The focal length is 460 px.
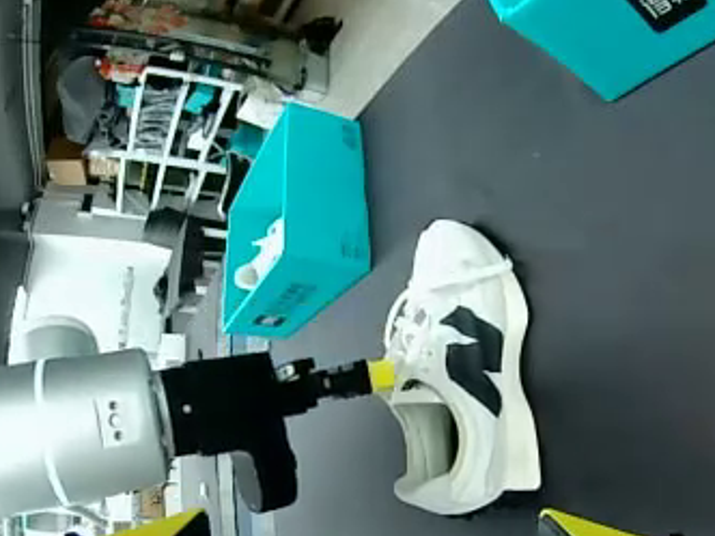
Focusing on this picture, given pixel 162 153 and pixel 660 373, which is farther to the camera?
pixel 162 153

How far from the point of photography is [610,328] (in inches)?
12.39

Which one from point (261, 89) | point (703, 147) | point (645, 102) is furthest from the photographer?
point (261, 89)

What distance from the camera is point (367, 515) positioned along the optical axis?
0.570 meters

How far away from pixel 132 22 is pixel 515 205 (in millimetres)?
3403

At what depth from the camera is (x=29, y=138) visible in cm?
387.0

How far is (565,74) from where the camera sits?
0.395m

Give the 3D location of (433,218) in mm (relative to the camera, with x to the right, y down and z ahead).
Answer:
(94, -63, 555)

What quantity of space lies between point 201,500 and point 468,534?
1.689 m

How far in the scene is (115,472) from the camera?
22.3 centimetres

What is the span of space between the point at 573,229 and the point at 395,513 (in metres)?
0.404

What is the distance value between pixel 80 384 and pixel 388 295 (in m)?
0.441

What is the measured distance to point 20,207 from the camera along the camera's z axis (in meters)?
4.338

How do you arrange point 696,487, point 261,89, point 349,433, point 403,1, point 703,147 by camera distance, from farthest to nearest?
point 261,89 → point 403,1 → point 349,433 → point 703,147 → point 696,487

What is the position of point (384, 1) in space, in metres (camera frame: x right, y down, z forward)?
(0.163, -1.910, 2.804)

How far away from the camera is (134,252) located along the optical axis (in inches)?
192.54

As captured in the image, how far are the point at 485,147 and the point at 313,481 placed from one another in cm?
61.3

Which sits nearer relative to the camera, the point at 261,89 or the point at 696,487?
the point at 696,487

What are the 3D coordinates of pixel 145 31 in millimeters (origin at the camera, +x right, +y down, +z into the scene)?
(-1519, -1793, 2720)

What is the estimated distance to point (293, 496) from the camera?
0.936 ft

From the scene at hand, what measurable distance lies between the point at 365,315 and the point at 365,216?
0.156 m

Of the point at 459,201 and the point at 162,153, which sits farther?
the point at 162,153

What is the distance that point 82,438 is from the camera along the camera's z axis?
0.699 feet
